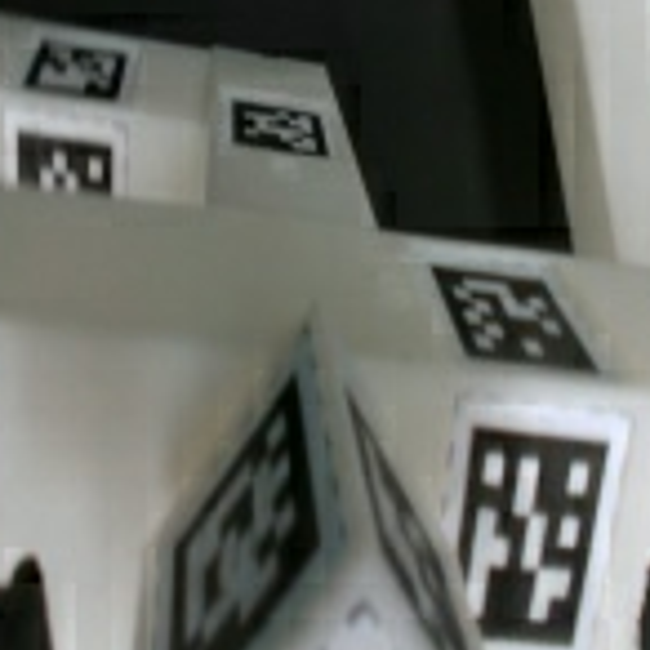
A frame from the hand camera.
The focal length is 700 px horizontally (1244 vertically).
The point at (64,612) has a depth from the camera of 10.0 cm.
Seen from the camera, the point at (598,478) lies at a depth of 10.5 cm.
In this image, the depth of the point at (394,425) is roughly 9.9 cm.
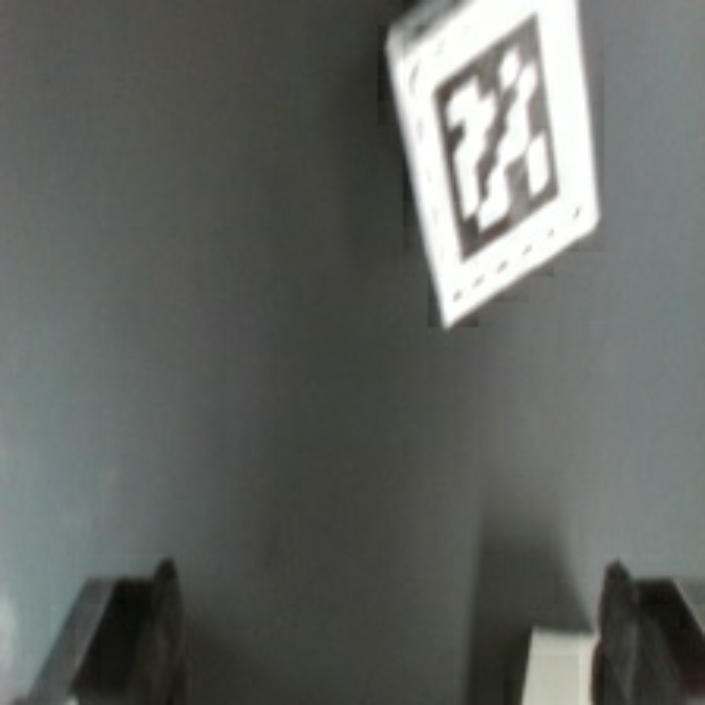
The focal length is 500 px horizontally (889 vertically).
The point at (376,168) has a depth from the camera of 12.4 cm.
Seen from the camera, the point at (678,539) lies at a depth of 14.8 cm.
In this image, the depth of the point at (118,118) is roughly 12.1 cm.
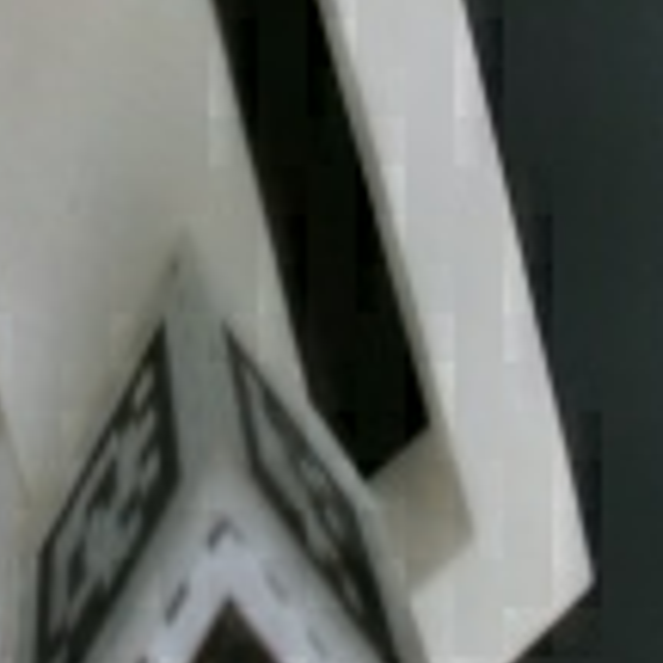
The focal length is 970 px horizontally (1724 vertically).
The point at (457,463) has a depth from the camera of 20.0 cm.
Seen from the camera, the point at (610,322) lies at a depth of 23.5 cm.
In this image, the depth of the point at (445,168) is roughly 18.4 cm.
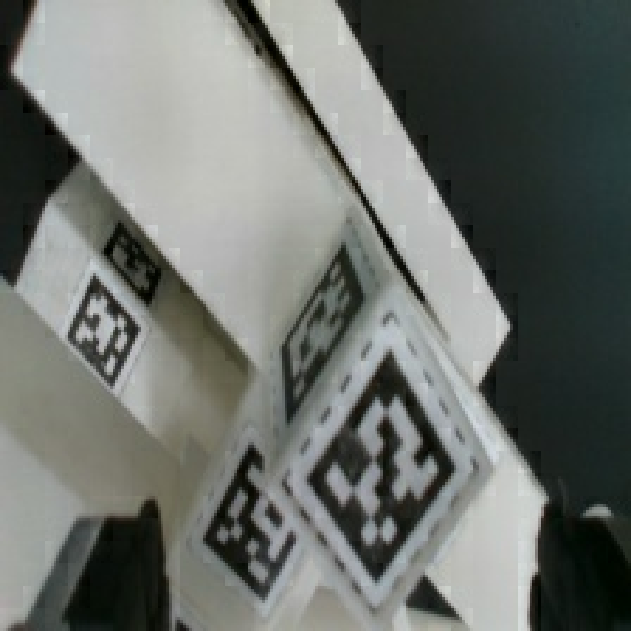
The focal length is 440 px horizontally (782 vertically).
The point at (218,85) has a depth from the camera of 12.3 cm.
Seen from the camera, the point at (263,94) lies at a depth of 12.5 cm.
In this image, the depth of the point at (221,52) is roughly 12.1 cm.
